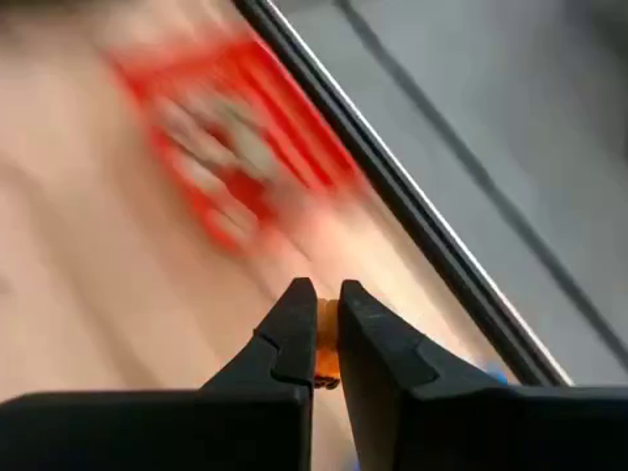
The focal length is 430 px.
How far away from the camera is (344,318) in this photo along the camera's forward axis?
0.09 metres

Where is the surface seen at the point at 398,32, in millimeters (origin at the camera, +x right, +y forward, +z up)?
(368, 1877, 891)

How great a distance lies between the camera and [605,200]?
1.82 metres

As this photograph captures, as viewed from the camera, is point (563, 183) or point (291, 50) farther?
point (563, 183)

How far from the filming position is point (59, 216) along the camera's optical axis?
0.28 metres

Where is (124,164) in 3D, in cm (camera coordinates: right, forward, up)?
(-14.1, 31.2, 5.3)

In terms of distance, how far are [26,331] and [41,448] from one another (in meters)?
0.26

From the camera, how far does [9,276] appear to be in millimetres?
257

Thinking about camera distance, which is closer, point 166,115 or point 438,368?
point 438,368

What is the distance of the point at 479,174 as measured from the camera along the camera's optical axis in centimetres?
165.6

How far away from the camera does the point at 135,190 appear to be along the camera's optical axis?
12.07 inches

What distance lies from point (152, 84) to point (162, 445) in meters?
0.31

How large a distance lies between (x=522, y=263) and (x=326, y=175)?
1.42m

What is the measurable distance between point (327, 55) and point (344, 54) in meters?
0.08

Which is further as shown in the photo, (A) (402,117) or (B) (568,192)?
(B) (568,192)

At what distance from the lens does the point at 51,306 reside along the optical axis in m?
0.26

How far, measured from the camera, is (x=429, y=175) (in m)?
1.57
